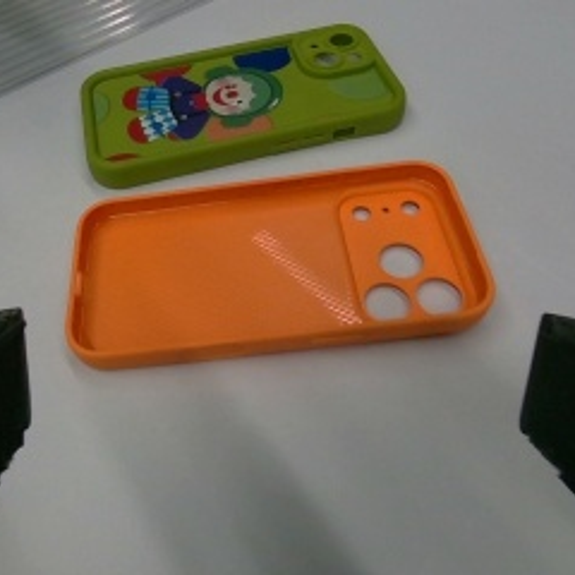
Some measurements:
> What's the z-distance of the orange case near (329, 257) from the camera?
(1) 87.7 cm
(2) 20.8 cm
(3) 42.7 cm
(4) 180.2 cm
2
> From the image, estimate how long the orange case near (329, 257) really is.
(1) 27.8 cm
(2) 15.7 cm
2
